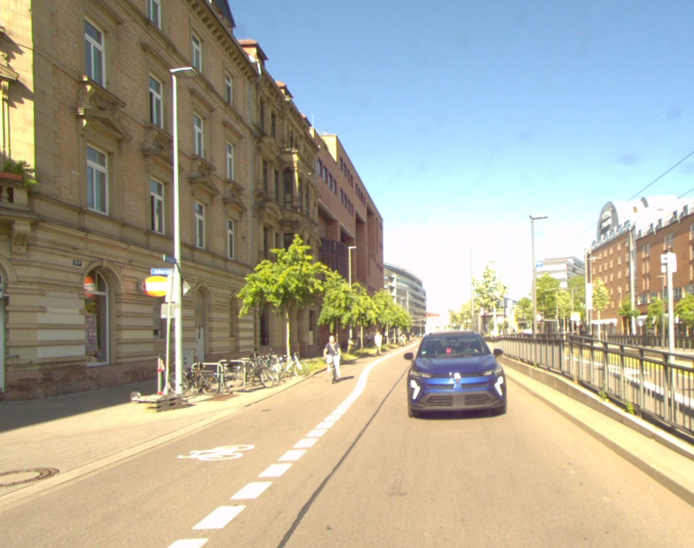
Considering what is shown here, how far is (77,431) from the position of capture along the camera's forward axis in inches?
381

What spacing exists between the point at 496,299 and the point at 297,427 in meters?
22.0

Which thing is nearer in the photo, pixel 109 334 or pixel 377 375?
pixel 109 334

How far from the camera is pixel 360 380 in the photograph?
17.6 meters

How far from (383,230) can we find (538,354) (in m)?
69.2

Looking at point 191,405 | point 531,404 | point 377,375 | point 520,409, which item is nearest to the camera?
point 520,409

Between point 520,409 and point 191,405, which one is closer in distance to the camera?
point 520,409

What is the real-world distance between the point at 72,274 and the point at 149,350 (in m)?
4.01

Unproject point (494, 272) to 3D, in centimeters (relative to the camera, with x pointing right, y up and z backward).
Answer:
(929, 9, -2795)

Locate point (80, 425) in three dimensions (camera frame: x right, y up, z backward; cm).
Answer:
(-518, -311, -1033)

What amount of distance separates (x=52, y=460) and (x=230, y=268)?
17.2m

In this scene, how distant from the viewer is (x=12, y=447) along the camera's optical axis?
340 inches

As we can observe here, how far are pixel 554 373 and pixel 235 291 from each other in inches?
694

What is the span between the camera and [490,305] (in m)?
27.8

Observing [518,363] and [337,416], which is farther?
[518,363]

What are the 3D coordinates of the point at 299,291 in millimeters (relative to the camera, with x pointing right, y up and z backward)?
(-2018, -939, -23781)

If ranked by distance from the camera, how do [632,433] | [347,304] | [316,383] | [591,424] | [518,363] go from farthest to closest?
[347,304]
[316,383]
[518,363]
[591,424]
[632,433]

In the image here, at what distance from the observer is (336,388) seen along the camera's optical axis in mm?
15410

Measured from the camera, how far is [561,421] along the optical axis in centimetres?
720

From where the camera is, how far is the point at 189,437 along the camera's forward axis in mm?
8715

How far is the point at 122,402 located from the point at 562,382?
36.7ft

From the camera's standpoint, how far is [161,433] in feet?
30.0

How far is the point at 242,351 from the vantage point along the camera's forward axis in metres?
25.0
